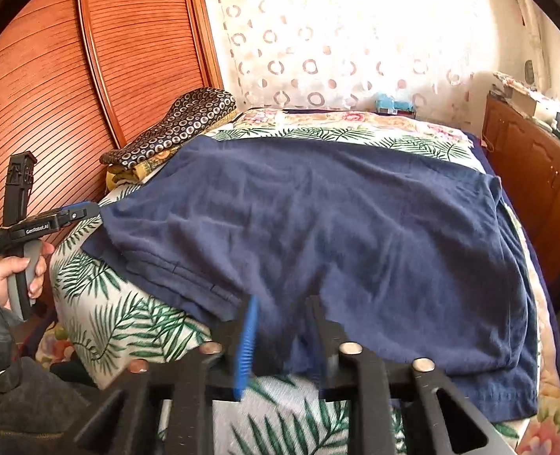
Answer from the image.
<question>Find the depth of the point at (x=461, y=83). I need it in m.</question>
<answer>about 1.29 meters</answer>
<question>Does the point at (x=291, y=79) appear closer to the camera than the point at (x=353, y=380) in this picture? (yes/no)</question>
<answer>no</answer>
<question>Distance of the point at (x=382, y=422) from the lens, in m?</question>
<answer>about 0.04 meters</answer>
<question>How far are the point at (x=272, y=125) and the point at (x=291, y=79) from each other, in m?</question>
<answer>about 0.96 meters</answer>
